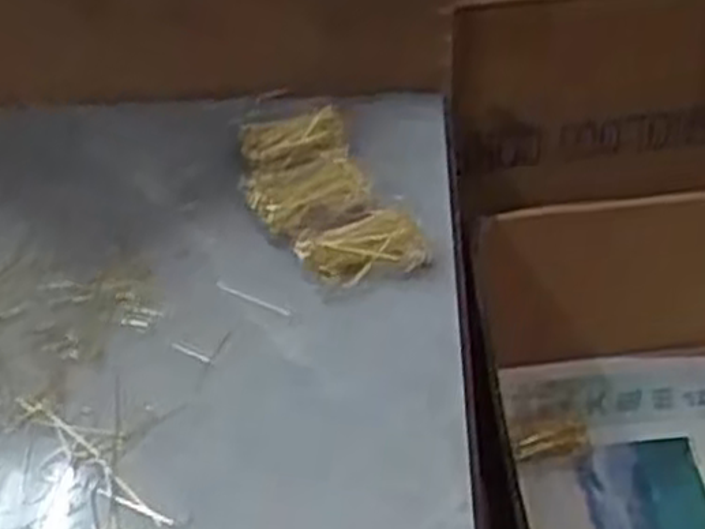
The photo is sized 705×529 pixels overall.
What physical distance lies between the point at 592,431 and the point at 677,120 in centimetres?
26.7

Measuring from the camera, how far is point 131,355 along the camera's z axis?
56.9 cm

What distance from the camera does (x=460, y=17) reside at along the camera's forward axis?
784 millimetres

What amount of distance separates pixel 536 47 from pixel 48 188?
38.4 centimetres

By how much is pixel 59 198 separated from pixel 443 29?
317 mm

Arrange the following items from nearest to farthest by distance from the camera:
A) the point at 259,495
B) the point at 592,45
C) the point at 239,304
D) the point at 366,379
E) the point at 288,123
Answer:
the point at 259,495, the point at 366,379, the point at 239,304, the point at 288,123, the point at 592,45

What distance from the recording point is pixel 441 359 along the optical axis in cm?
54.6

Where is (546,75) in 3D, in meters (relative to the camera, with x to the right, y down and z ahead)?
(0.155, -0.151, 0.829)

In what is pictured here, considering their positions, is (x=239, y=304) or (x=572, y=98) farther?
(x=572, y=98)

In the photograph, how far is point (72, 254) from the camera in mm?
667

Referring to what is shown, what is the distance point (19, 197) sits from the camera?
718 millimetres

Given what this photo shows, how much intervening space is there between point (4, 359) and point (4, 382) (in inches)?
0.80

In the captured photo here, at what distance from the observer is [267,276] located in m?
0.613

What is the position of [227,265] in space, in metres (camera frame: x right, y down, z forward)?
(-0.075, 0.000, 0.623)

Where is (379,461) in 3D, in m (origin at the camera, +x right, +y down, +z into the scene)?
(0.013, 0.093, 0.495)

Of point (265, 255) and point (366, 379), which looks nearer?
point (366, 379)

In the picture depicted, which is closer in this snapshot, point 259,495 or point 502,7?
point 259,495

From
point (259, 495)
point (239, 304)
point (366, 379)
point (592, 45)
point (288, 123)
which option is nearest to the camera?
point (259, 495)

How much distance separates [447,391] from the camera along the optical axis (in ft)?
1.713

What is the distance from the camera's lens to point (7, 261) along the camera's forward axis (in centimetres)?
65.4

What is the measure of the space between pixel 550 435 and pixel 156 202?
388 millimetres

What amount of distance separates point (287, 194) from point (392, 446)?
21.6 cm

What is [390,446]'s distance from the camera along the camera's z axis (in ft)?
1.646
